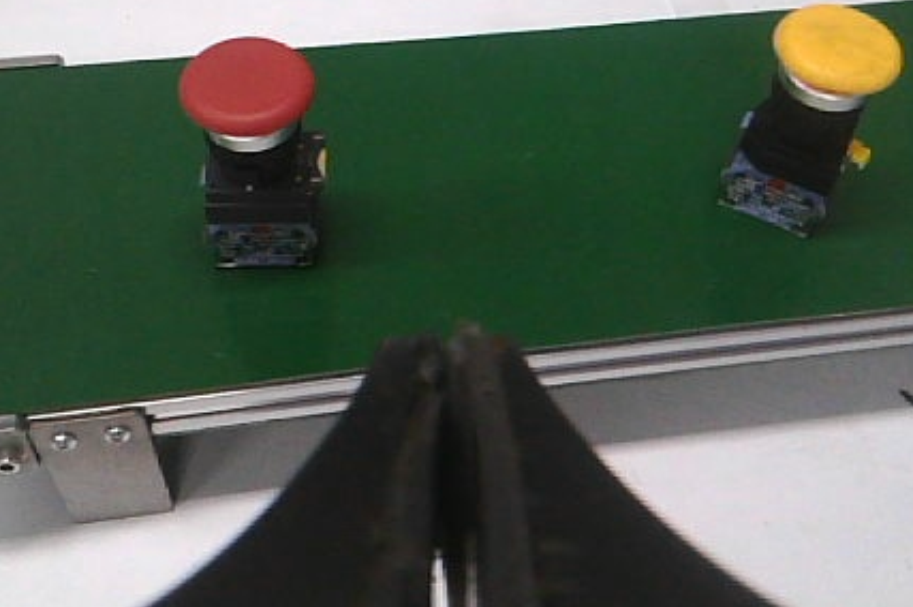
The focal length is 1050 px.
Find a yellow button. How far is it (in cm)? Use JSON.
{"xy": [834, 48], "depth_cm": 32.7}
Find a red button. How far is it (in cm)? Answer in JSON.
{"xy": [251, 86], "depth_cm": 30.3}
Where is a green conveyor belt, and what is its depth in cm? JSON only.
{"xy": [7, 261], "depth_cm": 34.6}
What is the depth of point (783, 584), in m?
0.36
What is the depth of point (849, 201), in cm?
37.8
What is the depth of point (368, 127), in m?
0.39
